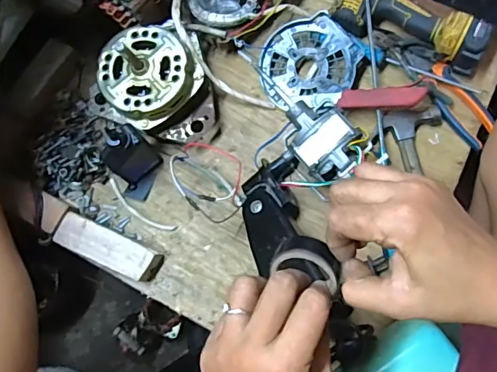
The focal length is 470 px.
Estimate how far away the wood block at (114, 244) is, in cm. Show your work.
Endpoints: (57, 226), (157, 273)
True span ≈ 13.7 cm
Span in pixels = √((157 - 57)² + (273 - 226)²) = 110 px
Depth = focal length × true span / span in pixels = 470 × 13.7 / 110 = 58.5 cm
